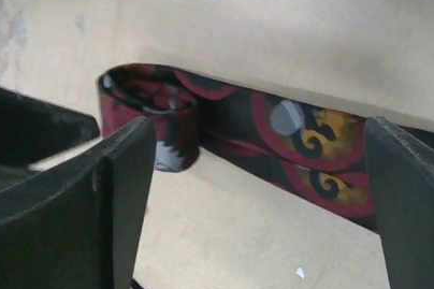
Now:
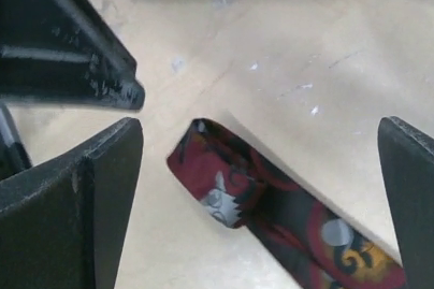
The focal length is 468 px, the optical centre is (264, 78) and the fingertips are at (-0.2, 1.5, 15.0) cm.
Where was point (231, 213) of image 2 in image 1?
[172, 160]
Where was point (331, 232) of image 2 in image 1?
[281, 120]
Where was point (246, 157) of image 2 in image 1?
[174, 83]
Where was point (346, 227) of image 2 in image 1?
[293, 106]
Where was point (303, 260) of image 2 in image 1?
[274, 162]
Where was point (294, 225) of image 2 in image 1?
[245, 129]
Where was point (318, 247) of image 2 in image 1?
[277, 143]
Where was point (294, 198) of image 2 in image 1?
[233, 100]
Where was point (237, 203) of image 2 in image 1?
[173, 146]
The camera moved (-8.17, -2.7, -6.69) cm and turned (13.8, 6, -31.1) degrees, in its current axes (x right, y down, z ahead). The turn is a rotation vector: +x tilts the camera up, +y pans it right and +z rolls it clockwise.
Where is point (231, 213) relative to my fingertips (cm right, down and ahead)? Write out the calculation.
Match in image 1: (172, 160)
Lens distortion: small
Corrected for the turn = (172, 160) rotated by (-13.8, -6, 31.1) degrees = (51, 201)
Shift in x = 51 − 231 = -180 px
Pixels from centre = 51 − 264 = -213 px
Depth = (focal length × move right − pixels from centre × move ahead) / shift = (468 × (-8.17) − (-213) × (-6.69)) / (-180) = (-3823.56 − 1424.97) / (-180) = -5248.53 / (-180) = 29.2 cm
Right of the camera = (x − centre x) × depth / focal length = (231 − 264) × 29.2 / 468 = -2.1 cm
Down from the camera = (y − centre y) × depth / focal length = (213 − 78) × 29.2 / 468 = 8.4 cm
Offset = (right, down, depth) − fingertips = (-2.1, 8.4, 29.2) − (-0.2, 1.5, 15.0) = (-1.9, 6.9, 14.2) cm
Between the fingers? no
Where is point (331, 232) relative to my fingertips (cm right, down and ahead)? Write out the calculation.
Match in image 1: (281, 120)
Lens distortion: small
Corrected for the turn = (281, 120) rotated by (-13.8, -6, 31.1) degrees = (177, 223)
Shift in x = 177 − 331 = -154 px
Pixels from centre = 177 − 264 = -87 px
Depth = (focal length × move right − pixels from centre × move ahead) / shift = (468 × (-8.17) − (-87) × (-6.69)) / (-154) = (-3823.56 − 582.03) / (-154) = -4405.59 / (-154) = 28.6 cm
Right of the camera = (x − centre x) × depth / focal length = (331 − 264) × 28.6 / 468 = 4.1 cm
Down from the camera = (y − centre y) × depth / focal length = (232 − 78) × 28.6 / 468 = 9.4 cm
Offset = (right, down, depth) − fingertips = (4.1, 9.4, 28.6) − (-0.2, 1.5, 15.0) = (4.3, 7.9, 13.6) cm
Between the fingers? no
